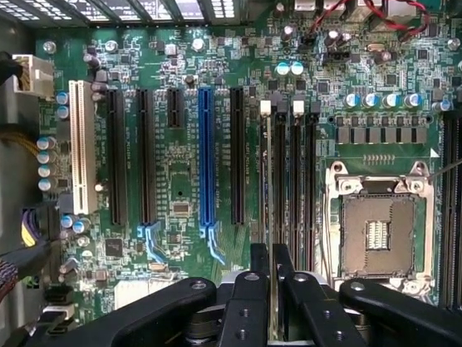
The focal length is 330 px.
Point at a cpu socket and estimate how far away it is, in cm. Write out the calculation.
Position in the image: (385, 227)
Edge pixels: (376, 276), (378, 196)
Apparent size = sqrt((378 - 376)^2 + (276 - 196)^2) = 80 px
Physical size: about 5.6 cm
Depth = focal length * physical size / apparent size = 330 * 5.6 / 80 = 23.1 cm
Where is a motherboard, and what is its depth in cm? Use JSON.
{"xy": [187, 200], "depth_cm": 22.6}
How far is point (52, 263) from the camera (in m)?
0.216
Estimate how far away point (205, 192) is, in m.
0.218
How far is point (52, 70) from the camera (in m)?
0.219
